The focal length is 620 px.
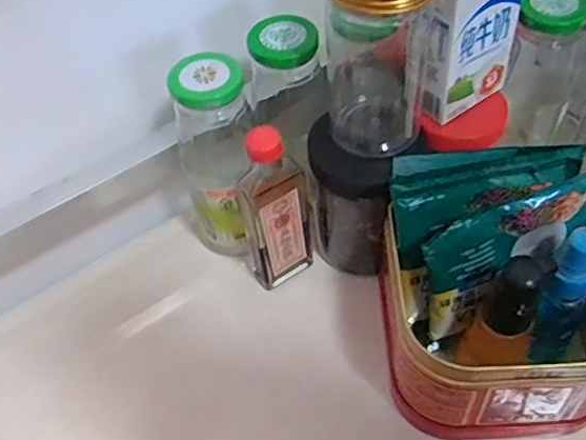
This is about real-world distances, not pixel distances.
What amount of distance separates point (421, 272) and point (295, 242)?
0.359 feet

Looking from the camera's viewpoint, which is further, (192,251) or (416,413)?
(192,251)

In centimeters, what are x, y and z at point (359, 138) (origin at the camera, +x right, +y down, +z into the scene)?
(4.7, -5.7, 44.2)

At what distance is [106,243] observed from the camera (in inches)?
22.52

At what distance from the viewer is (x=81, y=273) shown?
1.803ft

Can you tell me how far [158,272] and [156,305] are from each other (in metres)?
0.033

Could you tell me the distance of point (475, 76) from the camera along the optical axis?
0.438m

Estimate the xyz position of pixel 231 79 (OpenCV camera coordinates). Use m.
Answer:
(-0.040, -0.091, 0.410)

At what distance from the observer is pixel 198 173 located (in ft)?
1.635

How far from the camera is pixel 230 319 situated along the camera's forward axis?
0.487m

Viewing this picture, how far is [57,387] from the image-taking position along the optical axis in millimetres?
460

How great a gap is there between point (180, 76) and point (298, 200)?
0.375 feet

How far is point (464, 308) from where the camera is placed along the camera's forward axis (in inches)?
16.38

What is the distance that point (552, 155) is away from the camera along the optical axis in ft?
1.250

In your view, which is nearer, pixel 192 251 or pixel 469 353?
pixel 469 353

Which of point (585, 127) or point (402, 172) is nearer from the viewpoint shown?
point (402, 172)

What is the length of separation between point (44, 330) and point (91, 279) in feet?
0.186

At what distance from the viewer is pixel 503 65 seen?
1.486ft

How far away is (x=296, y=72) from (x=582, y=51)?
232 millimetres

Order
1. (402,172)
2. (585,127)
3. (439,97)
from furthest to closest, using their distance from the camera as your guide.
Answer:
(585,127)
(439,97)
(402,172)

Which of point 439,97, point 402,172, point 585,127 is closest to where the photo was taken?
point 402,172

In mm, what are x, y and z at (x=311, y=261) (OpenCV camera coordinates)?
(15, 34, 506)

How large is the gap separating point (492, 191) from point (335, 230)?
133 millimetres
